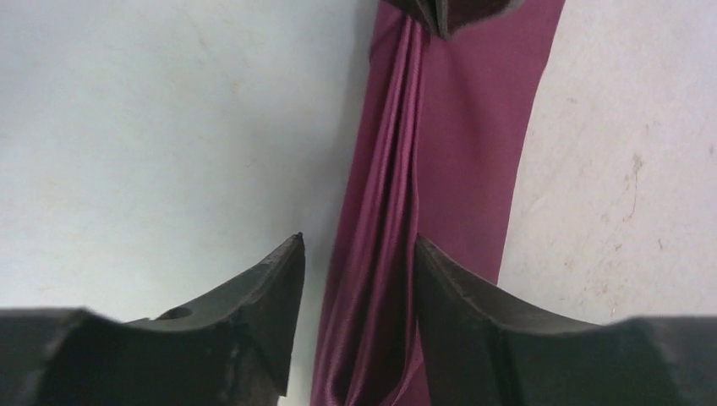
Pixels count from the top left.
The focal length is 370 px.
The straight-line distance between the gripper tips and the cloth at (451, 88) is 8.5 cm.
